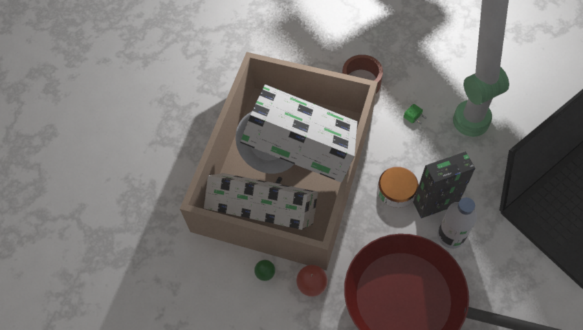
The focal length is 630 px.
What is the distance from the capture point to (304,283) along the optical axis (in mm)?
1225

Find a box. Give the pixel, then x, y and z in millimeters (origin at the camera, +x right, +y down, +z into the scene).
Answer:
(301, 133), at (19, -58, 1174)

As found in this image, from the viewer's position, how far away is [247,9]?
1.627 m

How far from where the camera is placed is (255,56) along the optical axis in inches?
55.30

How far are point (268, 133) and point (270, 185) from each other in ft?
0.479

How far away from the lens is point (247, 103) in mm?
1483

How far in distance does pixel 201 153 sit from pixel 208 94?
16.1 cm

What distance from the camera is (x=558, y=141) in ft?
4.249

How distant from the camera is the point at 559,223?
1308 mm

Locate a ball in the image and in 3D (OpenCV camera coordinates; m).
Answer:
(265, 270), at (-0.052, 0.209, 1.251)

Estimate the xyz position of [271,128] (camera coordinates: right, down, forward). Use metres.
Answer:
(-0.036, -0.068, 1.170)

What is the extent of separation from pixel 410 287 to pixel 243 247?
0.351 meters

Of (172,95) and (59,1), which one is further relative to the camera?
(59,1)

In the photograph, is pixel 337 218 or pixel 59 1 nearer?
pixel 337 218

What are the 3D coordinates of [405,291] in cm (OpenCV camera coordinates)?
(22.8, 25.3, 125.9)

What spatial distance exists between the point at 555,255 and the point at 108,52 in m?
1.133

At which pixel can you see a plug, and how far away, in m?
(414, 113), 1.433 m

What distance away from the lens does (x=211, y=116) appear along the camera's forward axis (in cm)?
147.6

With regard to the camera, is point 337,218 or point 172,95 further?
point 172,95

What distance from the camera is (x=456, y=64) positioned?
4.999 feet
